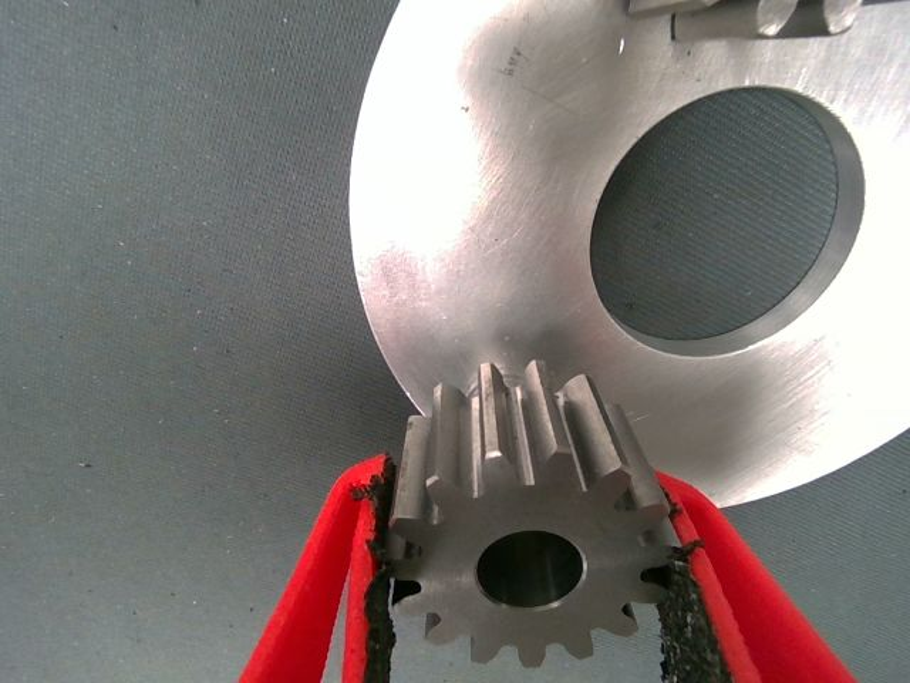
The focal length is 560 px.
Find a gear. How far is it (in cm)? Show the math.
Pixel: (529, 522)
Edges: (393, 513), (667, 513)
Span in the image = 667 - 393 = 274 px
Physical span ≈ 3.6 cm
Distance from the camera = focal length * physical span / span in the image = 560 * 3.6 / 274 = 7.4 cm
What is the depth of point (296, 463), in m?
0.128
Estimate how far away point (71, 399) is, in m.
0.118
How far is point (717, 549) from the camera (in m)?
0.073
